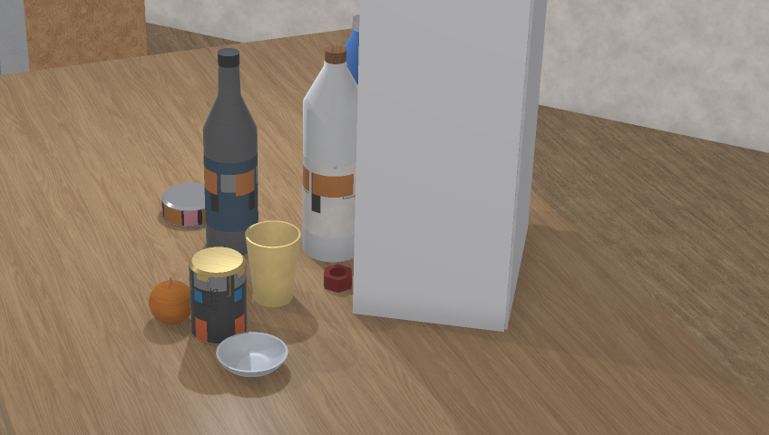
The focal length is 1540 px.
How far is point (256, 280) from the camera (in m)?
2.082
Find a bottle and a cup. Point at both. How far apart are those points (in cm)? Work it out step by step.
Bottle: pixel (229, 161), depth ~ 214.1 cm
Cup: pixel (273, 261), depth ~ 205.2 cm
Difference across the image ~ 15.2 cm
Depth difference = 214.1 - 205.2 = 8.9 cm
Total distance = sqrt(difference across the image**2 + depth difference**2) = sqrt(15.2**2 + 8.9**2) = 17.6 cm
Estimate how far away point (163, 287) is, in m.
2.030
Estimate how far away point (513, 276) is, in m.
2.077
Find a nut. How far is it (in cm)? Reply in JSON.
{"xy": [337, 278], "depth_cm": 212.9}
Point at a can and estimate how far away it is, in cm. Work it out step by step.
Location: (218, 294)
Edge pixels: (217, 247), (218, 343)
Apparent span = sqrt((218 - 217)**2 + (343 - 247)**2) = 96 px
Real span ~ 12.5 cm
Distance = focal length * real span / apparent span = 1540 * 12.5 / 96 = 200.5 cm
